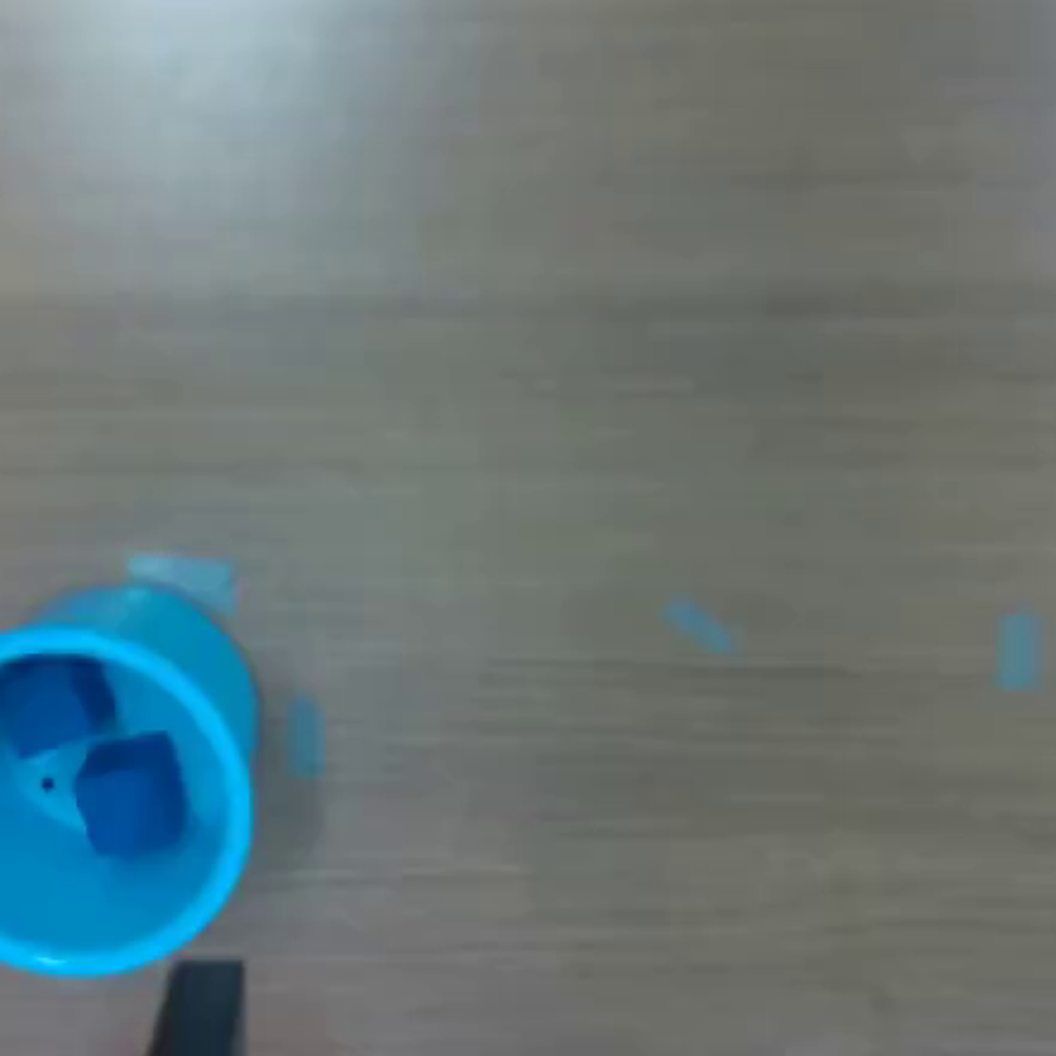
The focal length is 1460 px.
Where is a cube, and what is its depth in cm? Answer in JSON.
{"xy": [132, 803], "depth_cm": 43.8}
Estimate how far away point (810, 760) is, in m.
0.45
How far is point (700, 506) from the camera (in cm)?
43.8
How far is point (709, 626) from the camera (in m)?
0.45
